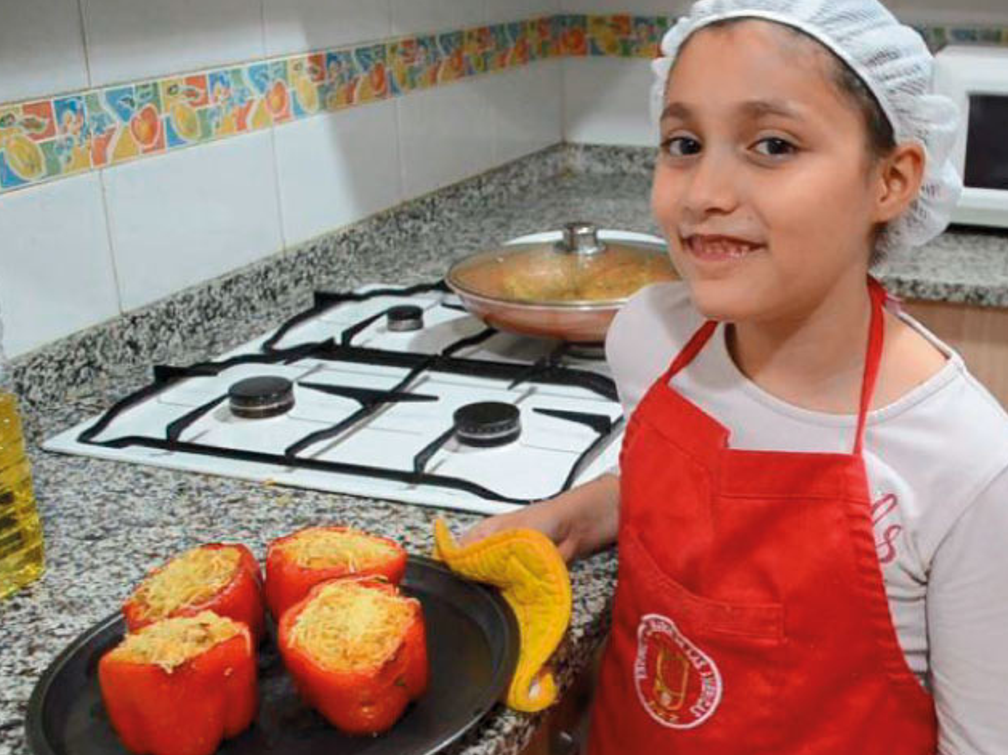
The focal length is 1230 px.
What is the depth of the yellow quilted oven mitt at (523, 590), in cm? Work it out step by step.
Endpoints: (440, 519), (534, 714)
Real size ≈ 15.1 cm
Size in pixels = √((534 − 440)² + (714 − 519)²) = 216 px
Distance from the camera = focal length × real size ÷ size in pixels = 1230 × 15.1 ÷ 216 = 86.0 cm
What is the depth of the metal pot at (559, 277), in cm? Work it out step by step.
Endpoints: (475, 253), (668, 280)
Real size ≈ 24.1 cm
Size in pixels = √((668 − 475)² + (280 − 253)²) = 195 px
Distance from the camera = focal length × real size ÷ size in pixels = 1230 × 24.1 ÷ 195 = 152.0 cm
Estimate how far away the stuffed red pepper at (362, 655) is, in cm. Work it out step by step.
Endpoints: (353, 577), (353, 734)
Real size ≈ 9.4 cm
Size in pixels = 734 − 577 = 157 px
Distance from the camera = focal length × real size ÷ size in pixels = 1230 × 9.4 ÷ 157 = 73.6 cm
